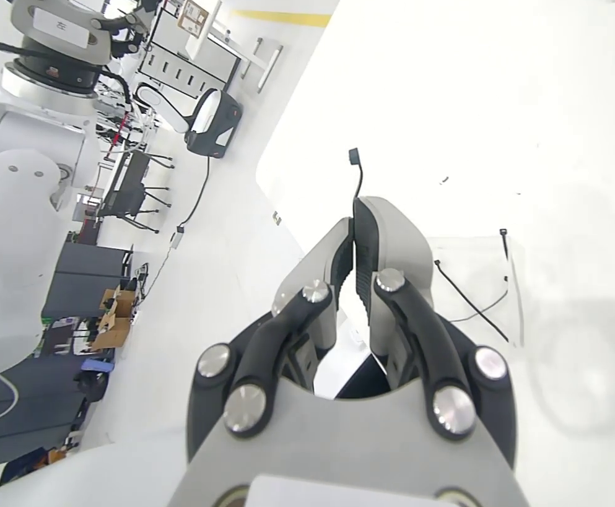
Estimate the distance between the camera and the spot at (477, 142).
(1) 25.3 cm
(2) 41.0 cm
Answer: (1) 25.3 cm
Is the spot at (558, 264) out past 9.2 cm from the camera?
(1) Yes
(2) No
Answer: (1) Yes
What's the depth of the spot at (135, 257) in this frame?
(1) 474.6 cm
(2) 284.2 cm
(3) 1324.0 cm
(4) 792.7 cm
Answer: (1) 474.6 cm
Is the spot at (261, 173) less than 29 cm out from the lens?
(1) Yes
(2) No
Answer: (2) No
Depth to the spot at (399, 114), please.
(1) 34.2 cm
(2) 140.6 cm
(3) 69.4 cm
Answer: (1) 34.2 cm
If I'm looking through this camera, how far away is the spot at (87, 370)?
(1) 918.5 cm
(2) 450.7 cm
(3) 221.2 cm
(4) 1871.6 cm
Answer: (2) 450.7 cm
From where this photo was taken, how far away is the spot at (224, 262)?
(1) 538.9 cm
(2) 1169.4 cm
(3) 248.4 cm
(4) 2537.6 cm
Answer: (3) 248.4 cm
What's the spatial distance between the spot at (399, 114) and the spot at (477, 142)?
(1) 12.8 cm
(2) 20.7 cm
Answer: (1) 12.8 cm
